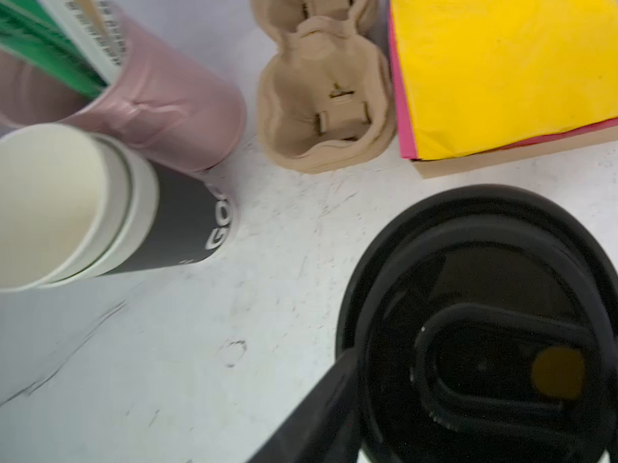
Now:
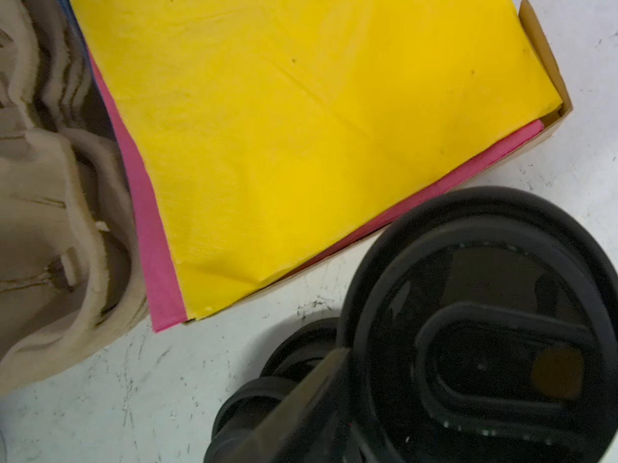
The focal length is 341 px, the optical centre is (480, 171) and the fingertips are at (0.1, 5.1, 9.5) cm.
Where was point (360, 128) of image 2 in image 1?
[526, 88]
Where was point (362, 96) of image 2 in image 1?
[532, 72]
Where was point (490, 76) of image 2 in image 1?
[610, 81]
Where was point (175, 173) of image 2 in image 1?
[419, 82]
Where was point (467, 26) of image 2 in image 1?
[603, 50]
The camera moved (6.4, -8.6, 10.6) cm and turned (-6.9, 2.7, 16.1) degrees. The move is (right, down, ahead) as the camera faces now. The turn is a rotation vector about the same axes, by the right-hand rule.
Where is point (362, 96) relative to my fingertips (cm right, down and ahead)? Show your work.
In image 1: (532, 72)
Lens distortion: small
Corrected for the turn = (532, 72) rotated by (6.9, -2.7, -16.1) degrees = (481, 18)
Shift in x = 481 - 362 = 119 px
Pixels from centre = 481 - 480 = 1 px
Depth = (focal length · move right - pixels from centre · move ahead) / shift = (341 · 6.4 - 1 · 10.6) / 119 = (2182.4 - 10.6) / 119 = 2171.8 / 119 = 18.3 cm
Right of the camera ≈ -6.3 cm
Down from the camera ≈ -3.7 cm
From the fingertips = (right, down, depth) - fingertips = (-6.3, -3.7, 18.3) - (0.1, 5.1, 9.5) = (-6.4, -8.8, 8.8) cm
Is that point where the fingertips would close? no
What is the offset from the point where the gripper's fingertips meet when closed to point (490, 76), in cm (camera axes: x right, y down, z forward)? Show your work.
In image 1: (610, 81)
Lens distortion: small
Corrected for the turn = (610, 81) rotated by (6.9, -2.7, -16.1) degrees = (561, 6)
Shift in x = 561 - 490 = 71 px
Pixels from centre = 561 - 480 = 81 px
Depth = (focal length · move right - pixels from centre · move ahead) / shift = (341 · 6.4 - 81 · 10.6) / 71 = (2182.4 - 858.6) / 71 = 1323.8 / 71 = 18.6 cm
Right of the camera ≈ 0.5 cm
Down from the camera ≈ -4.9 cm
From the fingertips = (right, down, depth) - fingertips = (0.5, -4.9, 18.6) - (0.1, 5.1, 9.5) = (0.4, -10.0, 9.1) cm
Is that point where the fingertips would close? no
